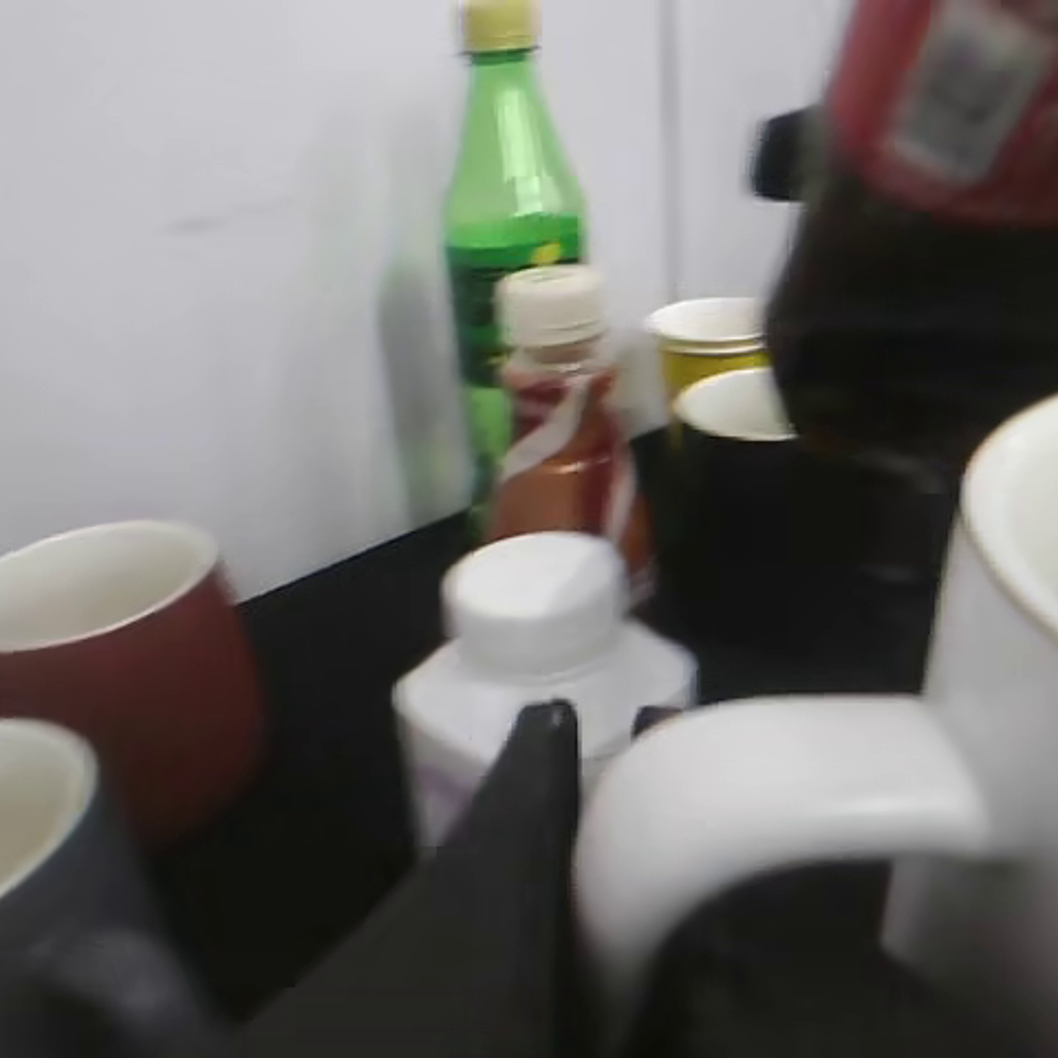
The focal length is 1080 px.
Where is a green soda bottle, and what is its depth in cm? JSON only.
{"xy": [516, 197], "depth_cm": 43.0}
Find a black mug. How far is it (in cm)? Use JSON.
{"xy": [16, 935], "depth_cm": 21.0}
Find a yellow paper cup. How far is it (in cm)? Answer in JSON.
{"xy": [713, 336], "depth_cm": 54.9}
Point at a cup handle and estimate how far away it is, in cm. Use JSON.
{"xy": [120, 975], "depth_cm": 20.7}
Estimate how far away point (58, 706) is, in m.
0.298
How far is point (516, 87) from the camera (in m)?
0.433
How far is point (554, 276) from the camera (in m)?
0.328
